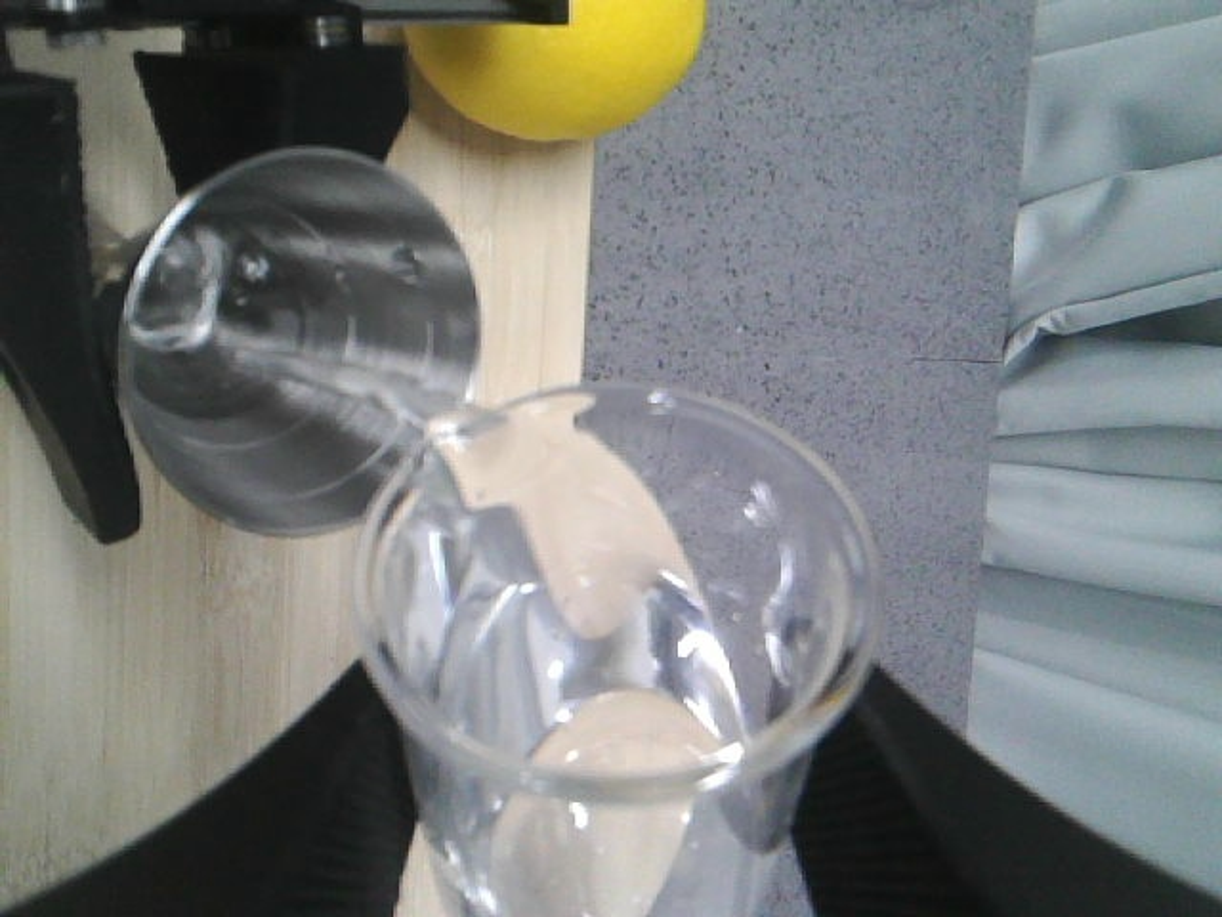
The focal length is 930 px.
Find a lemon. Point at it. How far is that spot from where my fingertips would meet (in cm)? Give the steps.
Where the fingertips would meet: pixel (623, 692), depth: about 11.7 cm
Lemon: pixel (583, 77), depth: about 21.1 cm
Forward = object depth - fingertip depth = 21.1 - 11.7 = 9.4 cm
Right of the fingertips: about -0.9 cm
Down from the fingertips: about -11.3 cm
Distance = sqrt(forward^2 + right^2 + down^2) = sqrt(9.4^2 + (-0.9)^2 + (-11.3)^2) = 14.7 cm
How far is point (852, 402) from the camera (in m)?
0.432
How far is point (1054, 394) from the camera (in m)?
0.503
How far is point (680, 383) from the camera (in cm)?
35.2
